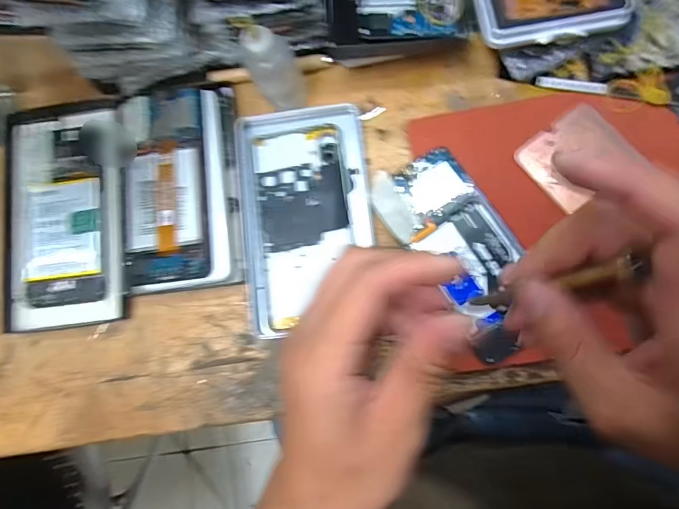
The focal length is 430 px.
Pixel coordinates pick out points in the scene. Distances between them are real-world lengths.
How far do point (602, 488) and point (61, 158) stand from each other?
1.671 ft

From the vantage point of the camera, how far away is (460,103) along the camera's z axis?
35.1 cm

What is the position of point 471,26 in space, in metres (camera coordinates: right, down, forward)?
(0.095, -0.165, 0.310)

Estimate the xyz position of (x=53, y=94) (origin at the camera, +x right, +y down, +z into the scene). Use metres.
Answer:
(-0.258, -0.144, 0.386)

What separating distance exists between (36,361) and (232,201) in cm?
20.9

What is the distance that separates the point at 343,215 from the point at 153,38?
186 millimetres

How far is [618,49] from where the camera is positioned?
1.120 ft

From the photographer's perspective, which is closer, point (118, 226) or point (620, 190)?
point (620, 190)

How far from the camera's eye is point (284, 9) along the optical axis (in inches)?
12.02

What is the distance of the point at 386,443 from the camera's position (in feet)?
0.588

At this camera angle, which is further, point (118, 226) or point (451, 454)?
point (451, 454)

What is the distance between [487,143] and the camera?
0.338 meters

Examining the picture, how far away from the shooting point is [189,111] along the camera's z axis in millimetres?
349

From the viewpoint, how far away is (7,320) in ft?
1.147

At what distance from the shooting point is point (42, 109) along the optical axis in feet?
1.257

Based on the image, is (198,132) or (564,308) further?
(198,132)

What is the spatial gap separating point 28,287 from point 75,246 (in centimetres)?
5.4

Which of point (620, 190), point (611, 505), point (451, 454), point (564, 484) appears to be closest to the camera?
point (620, 190)

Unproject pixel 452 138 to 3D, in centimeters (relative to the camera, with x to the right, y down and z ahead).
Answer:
(9.1, -9.3, 34.3)

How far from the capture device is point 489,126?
343mm

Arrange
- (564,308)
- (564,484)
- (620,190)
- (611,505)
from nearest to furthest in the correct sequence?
(620,190), (564,308), (611,505), (564,484)

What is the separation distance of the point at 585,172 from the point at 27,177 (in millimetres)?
420

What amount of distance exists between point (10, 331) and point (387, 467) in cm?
33.8
